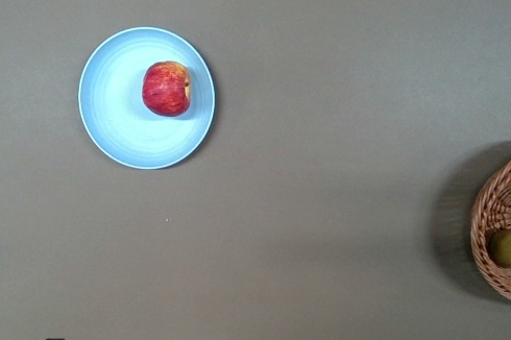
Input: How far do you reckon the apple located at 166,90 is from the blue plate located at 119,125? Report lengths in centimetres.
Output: 11.6cm
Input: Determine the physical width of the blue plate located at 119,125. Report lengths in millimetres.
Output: 201mm
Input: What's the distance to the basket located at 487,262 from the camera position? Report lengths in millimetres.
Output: 564mm
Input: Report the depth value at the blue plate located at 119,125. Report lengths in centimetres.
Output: 60.9cm
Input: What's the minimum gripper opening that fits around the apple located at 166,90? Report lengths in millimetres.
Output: 61mm
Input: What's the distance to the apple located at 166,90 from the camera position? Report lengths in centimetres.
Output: 53.0cm
